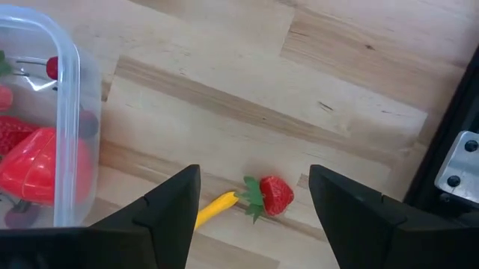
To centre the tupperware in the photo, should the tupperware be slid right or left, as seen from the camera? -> right
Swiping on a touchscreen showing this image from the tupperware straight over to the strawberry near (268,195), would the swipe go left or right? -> right
